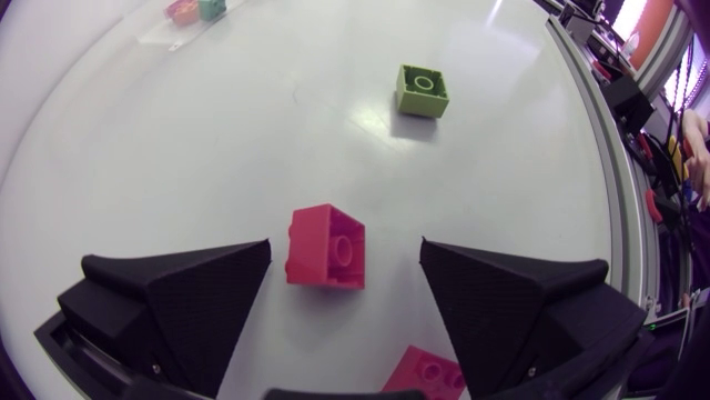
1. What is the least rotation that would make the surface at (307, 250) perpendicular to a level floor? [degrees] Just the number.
64
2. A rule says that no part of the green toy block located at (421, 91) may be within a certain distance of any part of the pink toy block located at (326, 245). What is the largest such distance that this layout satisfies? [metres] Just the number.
0.088
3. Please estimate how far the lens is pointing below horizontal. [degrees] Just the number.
66
